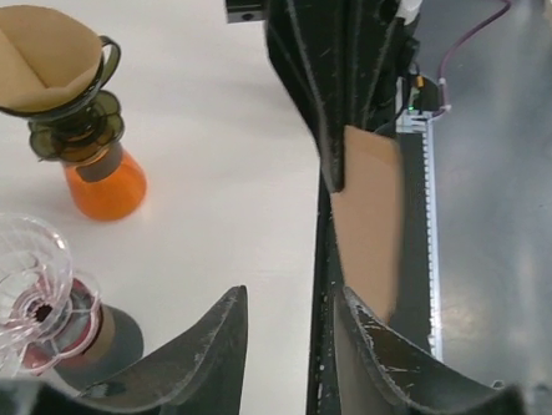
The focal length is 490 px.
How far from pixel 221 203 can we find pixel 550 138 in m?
0.444

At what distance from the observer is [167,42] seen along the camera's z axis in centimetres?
74.2

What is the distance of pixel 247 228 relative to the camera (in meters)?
0.586

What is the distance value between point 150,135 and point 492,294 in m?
0.470

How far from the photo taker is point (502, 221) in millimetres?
581

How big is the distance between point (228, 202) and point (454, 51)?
40.9 cm

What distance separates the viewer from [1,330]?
0.365m

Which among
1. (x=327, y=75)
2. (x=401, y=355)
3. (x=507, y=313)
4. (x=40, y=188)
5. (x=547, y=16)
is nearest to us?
(x=401, y=355)

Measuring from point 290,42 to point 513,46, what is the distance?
64.7 cm

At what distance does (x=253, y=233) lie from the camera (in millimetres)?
582

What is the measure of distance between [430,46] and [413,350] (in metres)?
0.719

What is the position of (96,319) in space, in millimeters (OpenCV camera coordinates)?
(-149, 94, 404)

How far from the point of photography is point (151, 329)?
525 millimetres

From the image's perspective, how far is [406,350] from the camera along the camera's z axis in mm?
93

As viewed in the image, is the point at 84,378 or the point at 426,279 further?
the point at 426,279

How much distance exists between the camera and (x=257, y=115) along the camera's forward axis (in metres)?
0.671

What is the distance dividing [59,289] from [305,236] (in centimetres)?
29.0

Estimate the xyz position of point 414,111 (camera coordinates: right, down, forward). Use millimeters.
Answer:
(188, -129, 662)

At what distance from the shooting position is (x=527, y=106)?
669 mm

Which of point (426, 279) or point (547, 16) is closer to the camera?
point (426, 279)

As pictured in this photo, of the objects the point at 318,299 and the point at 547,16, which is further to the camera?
the point at 547,16

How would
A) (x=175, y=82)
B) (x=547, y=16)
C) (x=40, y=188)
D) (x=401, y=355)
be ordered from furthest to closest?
(x=547, y=16)
(x=175, y=82)
(x=40, y=188)
(x=401, y=355)

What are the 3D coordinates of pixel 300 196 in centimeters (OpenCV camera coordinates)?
(3.1, -1.3, 60.7)
